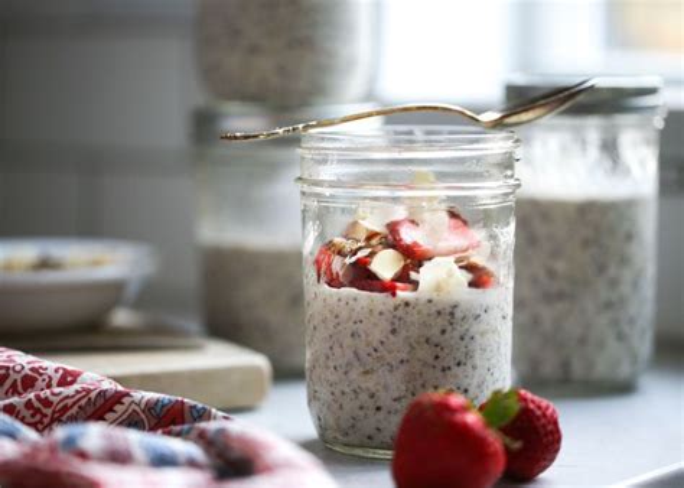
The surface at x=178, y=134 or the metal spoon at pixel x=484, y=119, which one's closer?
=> The metal spoon at pixel x=484, y=119
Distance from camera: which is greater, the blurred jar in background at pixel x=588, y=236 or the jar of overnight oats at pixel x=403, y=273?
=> The blurred jar in background
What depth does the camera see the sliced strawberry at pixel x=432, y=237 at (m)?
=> Roughly 0.799 m
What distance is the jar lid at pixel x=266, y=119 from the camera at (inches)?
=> Roughly 39.6 in
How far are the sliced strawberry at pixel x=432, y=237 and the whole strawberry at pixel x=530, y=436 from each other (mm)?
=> Roughly 86 mm
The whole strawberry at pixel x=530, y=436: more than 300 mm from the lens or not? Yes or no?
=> Yes
